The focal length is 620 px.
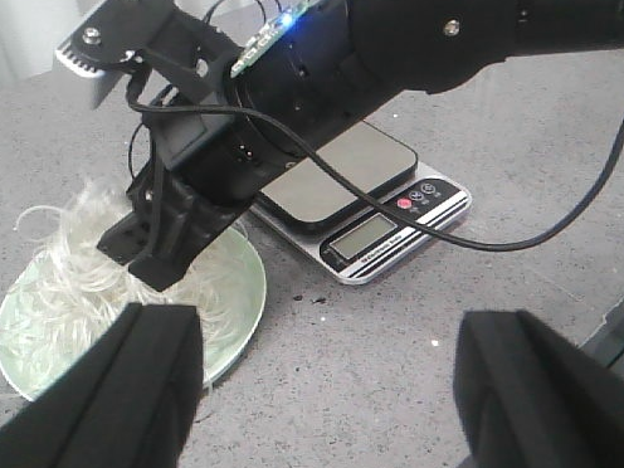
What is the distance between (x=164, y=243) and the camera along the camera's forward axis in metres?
0.320

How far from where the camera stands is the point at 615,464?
75 millimetres

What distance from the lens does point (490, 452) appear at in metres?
0.094

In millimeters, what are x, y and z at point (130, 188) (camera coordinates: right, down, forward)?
(-102, -26, 350)

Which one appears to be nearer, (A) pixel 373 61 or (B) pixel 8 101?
(A) pixel 373 61

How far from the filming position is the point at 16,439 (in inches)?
3.07

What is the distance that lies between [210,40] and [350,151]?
0.233 metres

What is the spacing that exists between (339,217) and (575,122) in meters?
0.297

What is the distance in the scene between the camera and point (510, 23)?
248mm

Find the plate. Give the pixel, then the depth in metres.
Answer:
(239, 310), 0.426 metres

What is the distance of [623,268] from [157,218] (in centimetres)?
35.1

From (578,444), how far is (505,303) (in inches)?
15.05

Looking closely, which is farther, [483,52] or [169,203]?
[169,203]

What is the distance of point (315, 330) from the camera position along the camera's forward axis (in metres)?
0.439

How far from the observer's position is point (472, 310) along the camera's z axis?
44.6 cm

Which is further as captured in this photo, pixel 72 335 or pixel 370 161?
pixel 370 161

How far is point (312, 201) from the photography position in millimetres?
486

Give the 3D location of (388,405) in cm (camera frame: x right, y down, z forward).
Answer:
(4.8, 10.8, 39.4)
